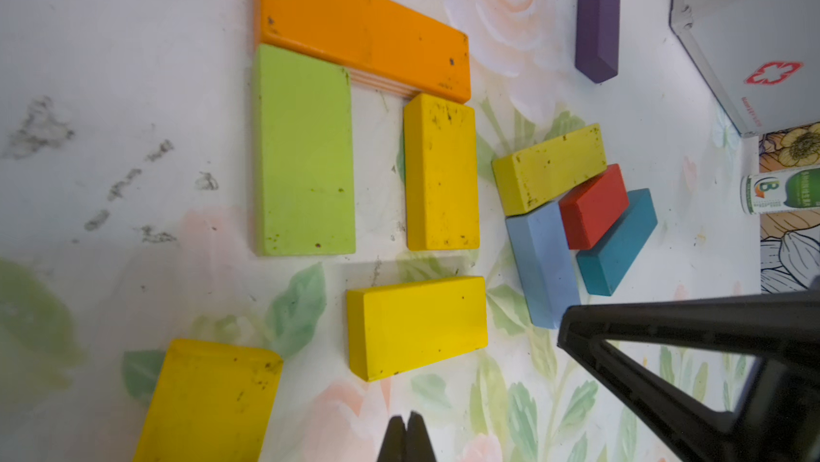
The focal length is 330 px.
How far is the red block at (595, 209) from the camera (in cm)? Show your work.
True size ≈ 3.4 cm
Edges: (580, 185), (608, 229)
Size in the image = √((608 - 580)² + (229 - 185)²) = 52 px
Depth = focal length × true size / size in the image = 330 × 3.4 / 52 = 21.6 cm
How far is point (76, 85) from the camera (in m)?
0.09
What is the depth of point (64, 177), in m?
0.08
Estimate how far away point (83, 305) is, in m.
0.09
